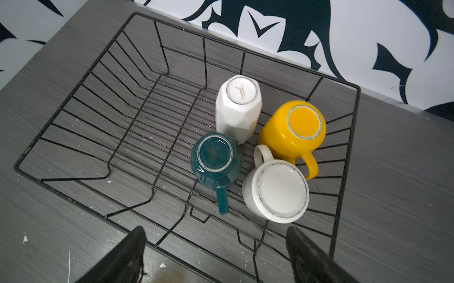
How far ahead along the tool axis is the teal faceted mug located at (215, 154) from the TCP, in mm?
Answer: roughly 118 mm
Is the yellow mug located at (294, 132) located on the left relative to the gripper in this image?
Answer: no
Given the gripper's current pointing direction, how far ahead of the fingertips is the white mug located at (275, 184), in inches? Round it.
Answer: roughly 4 in
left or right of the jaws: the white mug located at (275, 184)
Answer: right
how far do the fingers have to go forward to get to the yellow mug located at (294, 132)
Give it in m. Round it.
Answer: roughly 0.15 m
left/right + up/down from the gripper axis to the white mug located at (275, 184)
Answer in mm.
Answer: 85 mm to the right and 63 mm down
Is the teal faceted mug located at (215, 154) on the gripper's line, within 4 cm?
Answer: yes
